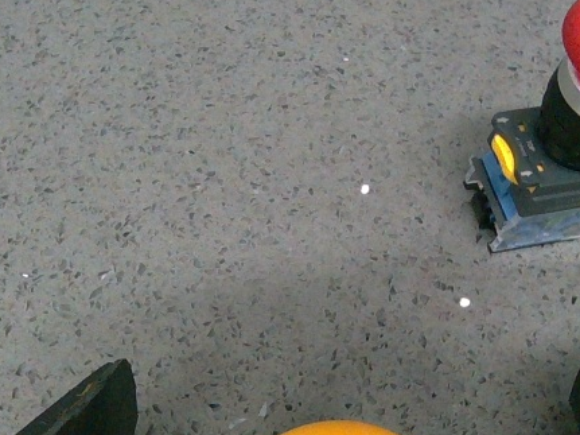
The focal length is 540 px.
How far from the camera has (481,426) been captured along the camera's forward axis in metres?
0.144

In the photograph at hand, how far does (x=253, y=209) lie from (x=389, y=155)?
53 millimetres

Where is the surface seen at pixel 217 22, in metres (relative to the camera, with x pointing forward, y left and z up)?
(0.224, 0.029, 0.079)

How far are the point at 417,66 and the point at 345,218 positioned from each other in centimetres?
7.7

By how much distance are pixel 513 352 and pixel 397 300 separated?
0.037 m

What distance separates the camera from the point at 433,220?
178 millimetres

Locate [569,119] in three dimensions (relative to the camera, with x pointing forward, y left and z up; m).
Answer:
(0.134, -0.069, 0.024)

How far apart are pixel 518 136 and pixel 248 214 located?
8.5cm

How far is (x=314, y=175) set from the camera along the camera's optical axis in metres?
0.186

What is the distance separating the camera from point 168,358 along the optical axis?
0.498 feet

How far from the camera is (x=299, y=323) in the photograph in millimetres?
158

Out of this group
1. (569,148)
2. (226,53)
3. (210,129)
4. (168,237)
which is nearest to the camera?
(569,148)

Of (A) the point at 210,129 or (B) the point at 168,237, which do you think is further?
(A) the point at 210,129

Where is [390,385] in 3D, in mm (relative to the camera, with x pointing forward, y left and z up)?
(149, -29, -48)

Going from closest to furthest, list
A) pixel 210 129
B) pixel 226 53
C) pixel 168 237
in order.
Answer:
pixel 168 237 < pixel 210 129 < pixel 226 53

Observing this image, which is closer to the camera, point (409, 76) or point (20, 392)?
point (20, 392)

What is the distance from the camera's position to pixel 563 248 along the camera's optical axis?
17.4cm

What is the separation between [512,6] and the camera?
0.234 meters

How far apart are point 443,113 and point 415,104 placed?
0.011 meters

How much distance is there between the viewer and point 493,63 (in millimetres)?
216

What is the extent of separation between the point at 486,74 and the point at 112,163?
0.475ft

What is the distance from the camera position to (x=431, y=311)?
16.1 cm

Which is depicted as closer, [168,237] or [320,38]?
[168,237]
